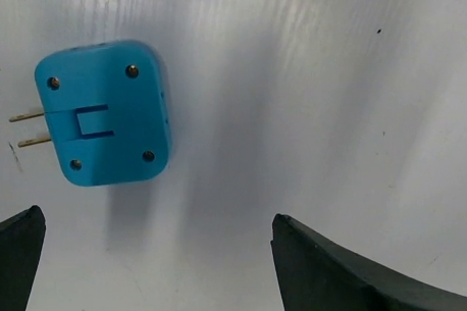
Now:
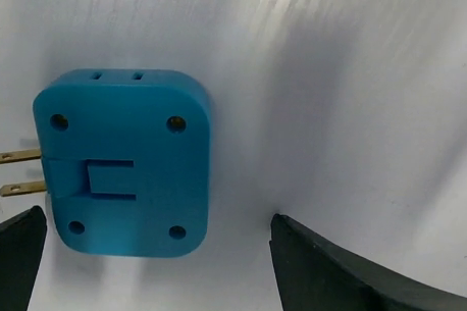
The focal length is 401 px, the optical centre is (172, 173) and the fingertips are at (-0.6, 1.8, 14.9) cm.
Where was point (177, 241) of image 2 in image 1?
[149, 163]
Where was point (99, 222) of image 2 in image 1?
[91, 158]
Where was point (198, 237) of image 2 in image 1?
[164, 158]
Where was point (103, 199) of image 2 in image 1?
[91, 138]
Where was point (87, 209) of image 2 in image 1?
[81, 148]
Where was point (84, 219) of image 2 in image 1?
[79, 157]
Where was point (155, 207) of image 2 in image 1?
[129, 139]
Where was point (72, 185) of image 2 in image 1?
[68, 130]
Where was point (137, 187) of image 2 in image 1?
[113, 124]
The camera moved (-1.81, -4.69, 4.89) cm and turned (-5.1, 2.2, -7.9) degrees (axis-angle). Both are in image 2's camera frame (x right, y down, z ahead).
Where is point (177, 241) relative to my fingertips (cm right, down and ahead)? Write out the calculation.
In image 1: (149, 163)
Lens distortion: small
With the camera's turn undone = (149, 163) rotated by (5.1, -2.2, 7.9) degrees = (137, 123)
Shift in y = 123 - 241 = -118 px
Pixels from centre = 123 - 173 = -50 px
Depth = (focal length * move down - pixels from centre * move ahead) / shift = (401 * (-4.69) - (-50) * 4.89) / (-118) = (-1880.69 - (-244.5)) / (-118) = -1636.19 / (-118) = 13.9 cm
Right of the camera = (x - centre x) * depth / focal length = (177 - 172) * 13.9 / 401 = 0.2 cm
Down from the camera = (y - centre y) * depth / focal length = (241 - 173) * 13.9 / 401 = 2.4 cm
Offset = (right, down, depth) - fingertips = (0.2, 2.4, 13.9) - (-0.6, 1.8, 14.9) = (0.8, 0.6, -1.0) cm
Would the fingertips close on that exact spot? yes
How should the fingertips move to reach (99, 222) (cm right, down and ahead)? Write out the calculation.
In image 1: (91, 158)
Lens distortion: small
With the camera's turn undone = (91, 158) rotated by (5.1, -2.2, 7.9) degrees = (79, 110)
Shift in y = 110 - 222 = -112 px
Pixels from centre = 110 - 173 = -63 px
Depth = (focal length * move down - pixels from centre * move ahead) / shift = (401 * (-4.69) - (-63) * 4.89) / (-112) = (-1880.69 - (-308.07)) / (-112) = -1572.62 / (-112) = 14.0 cm
Right of the camera = (x - centre x) * depth / focal length = (99 - 172) * 14.0 / 401 = -2.5 cm
Down from the camera = (y - centre y) * depth / focal length = (222 - 173) * 14.0 / 401 = 1.7 cm
Offset = (right, down, depth) - fingertips = (-2.5, 1.7, 14.0) - (-0.6, 1.8, 14.9) = (-1.9, -0.1, -0.9) cm
Would the fingertips close on that exact spot? yes
